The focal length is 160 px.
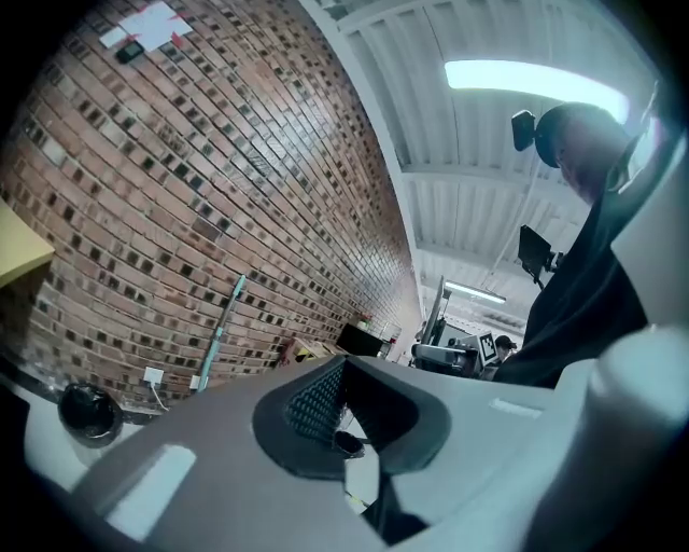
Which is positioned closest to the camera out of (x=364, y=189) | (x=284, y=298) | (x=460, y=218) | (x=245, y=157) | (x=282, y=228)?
(x=245, y=157)

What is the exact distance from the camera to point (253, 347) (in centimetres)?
82.9

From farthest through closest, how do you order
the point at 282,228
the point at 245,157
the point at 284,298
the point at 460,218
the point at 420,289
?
the point at 420,289
the point at 460,218
the point at 284,298
the point at 282,228
the point at 245,157

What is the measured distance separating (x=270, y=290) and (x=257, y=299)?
84mm

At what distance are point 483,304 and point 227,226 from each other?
508.1cm

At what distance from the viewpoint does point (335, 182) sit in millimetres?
975

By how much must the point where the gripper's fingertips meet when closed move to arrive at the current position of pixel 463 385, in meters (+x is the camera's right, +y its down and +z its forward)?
(0.045, -0.005, -0.056)

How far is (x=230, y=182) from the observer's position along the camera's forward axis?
541 millimetres

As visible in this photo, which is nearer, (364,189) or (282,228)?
(282,228)

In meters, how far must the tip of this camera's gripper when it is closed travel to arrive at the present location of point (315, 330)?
1.209

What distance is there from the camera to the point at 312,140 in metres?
0.752

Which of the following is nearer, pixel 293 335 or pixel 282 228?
pixel 282 228

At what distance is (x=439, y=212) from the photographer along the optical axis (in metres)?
2.077

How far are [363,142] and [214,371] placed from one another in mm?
1786

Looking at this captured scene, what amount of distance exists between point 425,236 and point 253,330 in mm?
2916

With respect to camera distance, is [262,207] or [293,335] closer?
[262,207]

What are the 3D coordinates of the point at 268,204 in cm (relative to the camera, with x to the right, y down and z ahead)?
(-35.8, -33.5, 70.2)

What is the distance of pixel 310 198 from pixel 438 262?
126.08 inches

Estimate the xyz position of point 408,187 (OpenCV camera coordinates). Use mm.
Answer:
(884, -1192, 1976)

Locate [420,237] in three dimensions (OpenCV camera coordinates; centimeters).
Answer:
(143.3, -68.7, 283.7)

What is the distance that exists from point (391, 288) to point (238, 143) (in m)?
2.239

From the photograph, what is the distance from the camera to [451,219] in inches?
80.74

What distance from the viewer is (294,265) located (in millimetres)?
924

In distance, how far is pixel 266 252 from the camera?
0.766 m

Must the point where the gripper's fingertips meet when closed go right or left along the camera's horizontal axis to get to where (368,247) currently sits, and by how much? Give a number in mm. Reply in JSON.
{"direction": "right", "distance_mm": 227}

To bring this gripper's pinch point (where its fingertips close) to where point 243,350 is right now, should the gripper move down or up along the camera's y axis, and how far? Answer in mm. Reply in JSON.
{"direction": "down", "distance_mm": 377}

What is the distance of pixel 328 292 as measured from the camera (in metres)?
1.231
